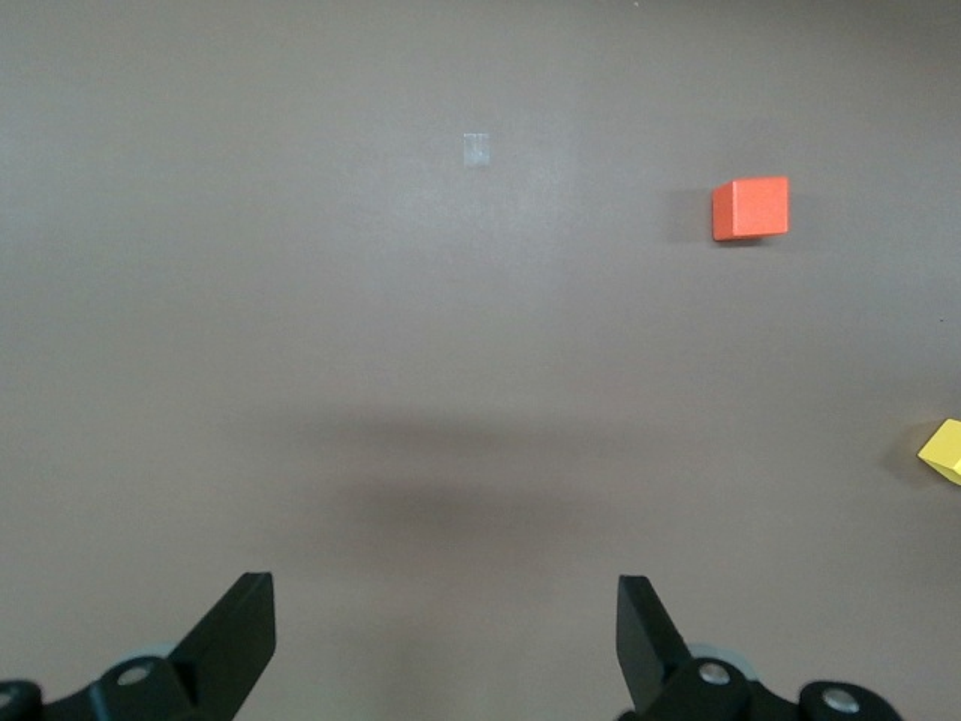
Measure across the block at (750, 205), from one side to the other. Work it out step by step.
True span ≈ 5.3 cm
Opposite edges: (749, 177), (753, 237)
Span in pixels = √((753 − 749)² + (237 − 177)²) = 60 px
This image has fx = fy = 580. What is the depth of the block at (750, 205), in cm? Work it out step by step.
Depth = focal length × true span ÷ span in pixels = 580 × 5.3 ÷ 60 = 51.2 cm
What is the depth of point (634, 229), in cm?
56.0
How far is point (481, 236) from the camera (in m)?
0.560
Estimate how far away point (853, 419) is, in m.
0.585
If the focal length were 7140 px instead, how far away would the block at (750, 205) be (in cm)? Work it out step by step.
Depth = focal length × true span ÷ span in pixels = 7140 × 5.3 ÷ 60 = 630.7 cm
